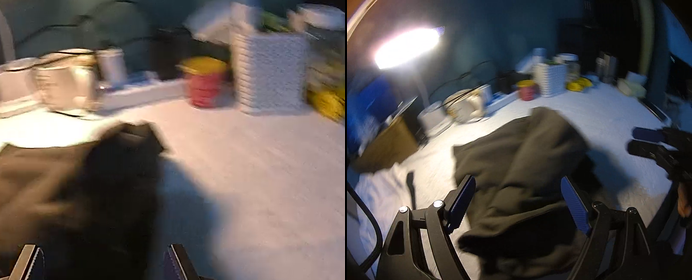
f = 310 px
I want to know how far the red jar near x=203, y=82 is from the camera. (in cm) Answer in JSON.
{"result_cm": 44.3}
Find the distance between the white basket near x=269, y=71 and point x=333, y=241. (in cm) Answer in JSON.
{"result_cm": 23.4}
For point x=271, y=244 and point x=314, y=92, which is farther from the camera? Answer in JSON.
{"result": "point x=314, y=92"}
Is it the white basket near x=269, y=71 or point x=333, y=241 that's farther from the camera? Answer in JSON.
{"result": "white basket near x=269, y=71"}
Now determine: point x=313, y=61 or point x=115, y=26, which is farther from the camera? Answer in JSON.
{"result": "point x=115, y=26"}
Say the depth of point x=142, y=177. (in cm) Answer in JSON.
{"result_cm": 28.1}
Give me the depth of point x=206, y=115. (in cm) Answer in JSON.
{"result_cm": 44.8}
